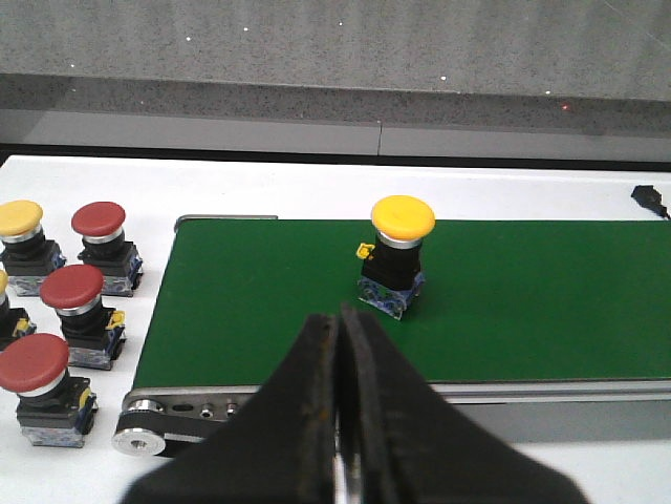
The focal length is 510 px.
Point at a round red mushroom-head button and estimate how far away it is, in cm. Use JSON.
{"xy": [34, 361], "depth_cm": 29.6}
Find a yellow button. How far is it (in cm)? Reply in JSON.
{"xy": [404, 217], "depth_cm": 30.2}
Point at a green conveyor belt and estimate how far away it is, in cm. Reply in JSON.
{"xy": [527, 299], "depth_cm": 35.5}
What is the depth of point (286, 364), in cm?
9.0
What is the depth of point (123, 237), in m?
0.410
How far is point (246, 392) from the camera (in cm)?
29.3
